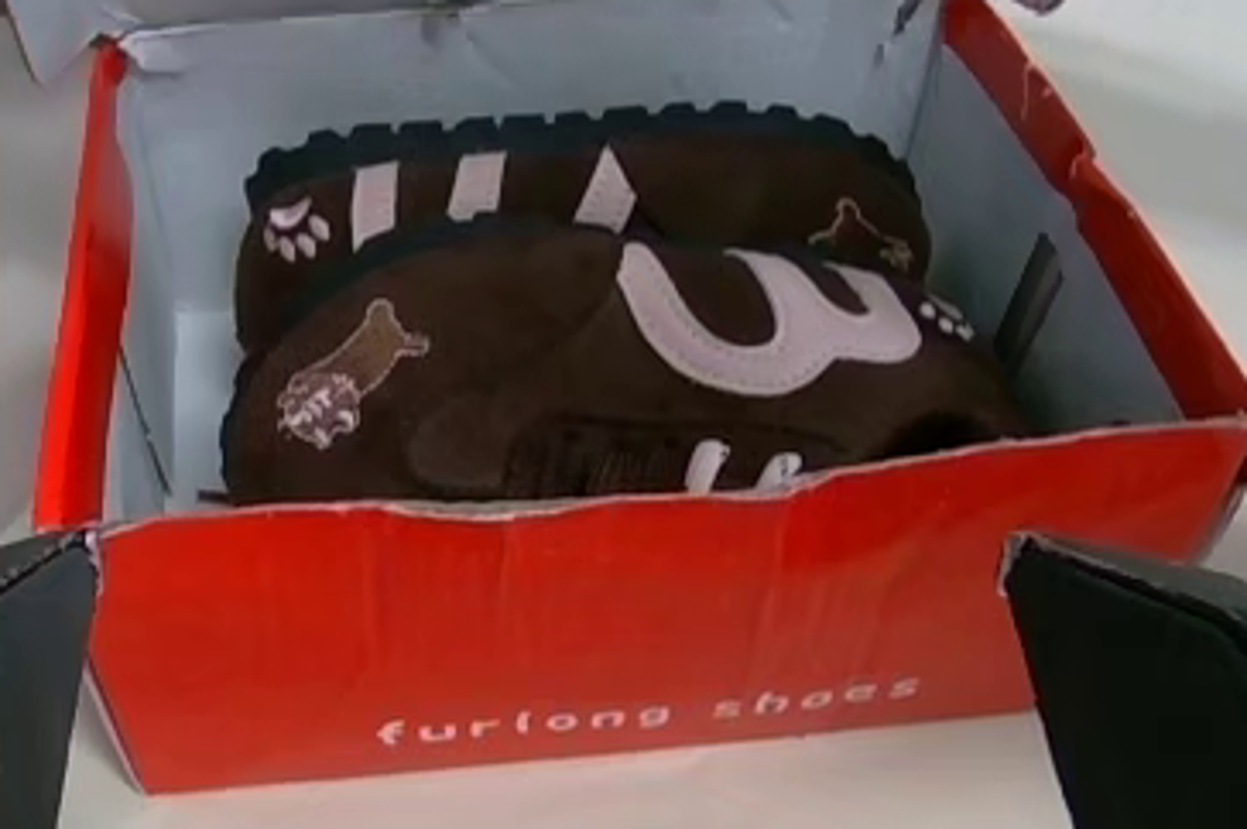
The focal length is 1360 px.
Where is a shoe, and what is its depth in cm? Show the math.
Location: (501, 357)
Opposite edges: (246, 361), (983, 352)
Apparent span = √((983 - 246)² + (361 - 352)²) = 737 px
Physical span ≈ 13.3 cm
Depth = focal length × physical span / apparent span = 1360 × 13.3 / 737 = 24.5 cm
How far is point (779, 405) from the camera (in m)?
0.22
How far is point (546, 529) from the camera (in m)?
0.20
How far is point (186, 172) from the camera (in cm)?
30.5
